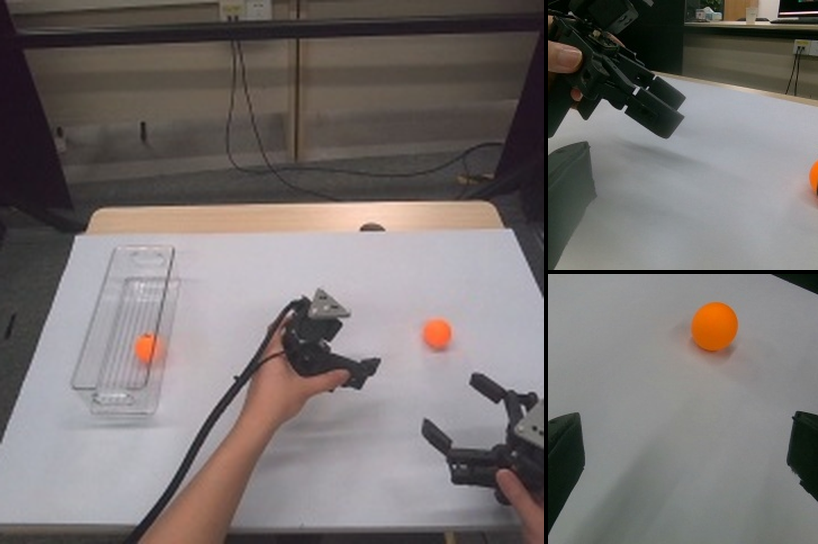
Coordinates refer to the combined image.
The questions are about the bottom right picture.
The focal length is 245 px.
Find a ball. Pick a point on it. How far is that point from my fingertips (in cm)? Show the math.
Where the fingertips would meet: at (682, 425), depth ≈ 11.4 cm
Ball: at (714, 327), depth ≈ 19.8 cm
Ahead = object depth − fingertip depth = 19.8 − 11.4 = 8.4 cm
Right of the fingertips ≈ 3.4 cm
Down from the fingertips ≈ -7.4 cm
Total distance = √(ahead² + right² + down²) = √(8.4² + 3.4² + (-7.4)²) = 11.7 cm
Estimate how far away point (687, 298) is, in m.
0.268
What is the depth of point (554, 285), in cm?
24.6
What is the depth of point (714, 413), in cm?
18.4
